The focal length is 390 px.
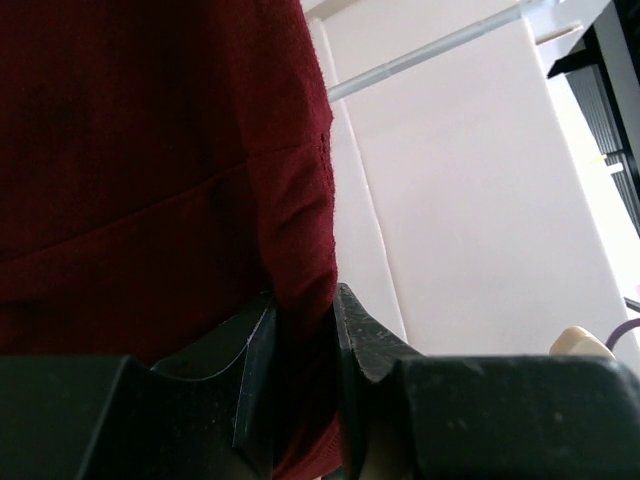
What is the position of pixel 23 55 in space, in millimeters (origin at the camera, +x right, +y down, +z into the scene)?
(-107, -68, 138)

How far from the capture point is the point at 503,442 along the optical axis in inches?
1.14

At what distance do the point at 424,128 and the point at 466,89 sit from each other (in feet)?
0.346

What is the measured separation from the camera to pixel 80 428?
0.098 ft

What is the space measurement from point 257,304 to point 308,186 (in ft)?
0.121

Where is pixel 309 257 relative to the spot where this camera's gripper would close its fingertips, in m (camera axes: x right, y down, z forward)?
(0.002, -0.013, -0.035)

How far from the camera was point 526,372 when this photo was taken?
0.033 metres

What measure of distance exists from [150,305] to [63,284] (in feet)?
0.109

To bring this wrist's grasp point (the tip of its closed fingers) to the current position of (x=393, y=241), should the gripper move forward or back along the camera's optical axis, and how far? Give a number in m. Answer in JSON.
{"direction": "forward", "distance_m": 0.665}

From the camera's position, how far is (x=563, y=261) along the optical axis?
71.6 centimetres

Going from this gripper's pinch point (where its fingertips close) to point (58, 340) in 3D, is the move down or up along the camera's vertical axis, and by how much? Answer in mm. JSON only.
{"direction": "down", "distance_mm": 22}

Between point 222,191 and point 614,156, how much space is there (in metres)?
3.979

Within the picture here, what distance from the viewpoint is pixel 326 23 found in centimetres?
83.9

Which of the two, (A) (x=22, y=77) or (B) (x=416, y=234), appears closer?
(A) (x=22, y=77)

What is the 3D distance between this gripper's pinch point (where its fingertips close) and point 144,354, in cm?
7.0

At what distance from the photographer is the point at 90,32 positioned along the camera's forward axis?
13.6cm

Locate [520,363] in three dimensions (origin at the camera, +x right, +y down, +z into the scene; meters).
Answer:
(0.017, 0.010, 0.033)

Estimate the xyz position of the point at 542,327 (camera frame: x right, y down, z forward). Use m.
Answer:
(0.413, 0.154, 0.729)

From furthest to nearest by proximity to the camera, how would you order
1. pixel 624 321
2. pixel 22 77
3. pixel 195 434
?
pixel 624 321 > pixel 22 77 > pixel 195 434

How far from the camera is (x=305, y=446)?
0.120 metres

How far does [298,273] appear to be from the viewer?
0.374 ft

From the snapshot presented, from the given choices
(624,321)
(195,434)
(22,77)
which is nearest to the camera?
(195,434)

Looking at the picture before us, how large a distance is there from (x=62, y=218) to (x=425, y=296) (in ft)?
2.391

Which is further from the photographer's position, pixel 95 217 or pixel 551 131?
pixel 551 131

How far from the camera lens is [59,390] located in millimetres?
32

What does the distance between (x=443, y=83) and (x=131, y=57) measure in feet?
2.452

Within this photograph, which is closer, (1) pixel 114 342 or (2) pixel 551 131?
(1) pixel 114 342
